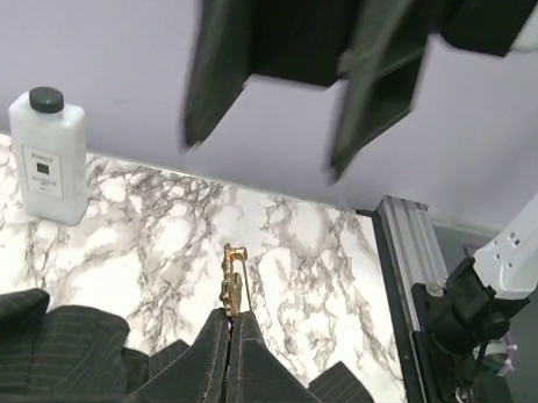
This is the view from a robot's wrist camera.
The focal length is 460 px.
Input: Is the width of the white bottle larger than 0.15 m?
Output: no
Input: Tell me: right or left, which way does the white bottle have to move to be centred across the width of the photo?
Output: right
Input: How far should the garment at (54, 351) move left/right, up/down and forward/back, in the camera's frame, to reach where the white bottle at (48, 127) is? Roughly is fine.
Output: left 0.02 m, up 0.25 m and forward 0.02 m
